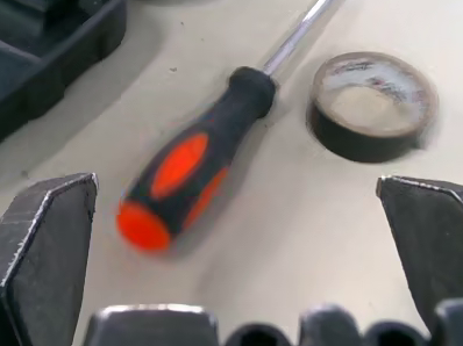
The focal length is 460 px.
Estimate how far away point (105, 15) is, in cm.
19.8
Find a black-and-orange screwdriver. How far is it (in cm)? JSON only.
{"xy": [173, 189], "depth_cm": 16.0}
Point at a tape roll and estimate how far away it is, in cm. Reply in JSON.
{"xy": [372, 107], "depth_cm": 19.7}
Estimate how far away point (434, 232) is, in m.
0.082
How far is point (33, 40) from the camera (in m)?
0.219
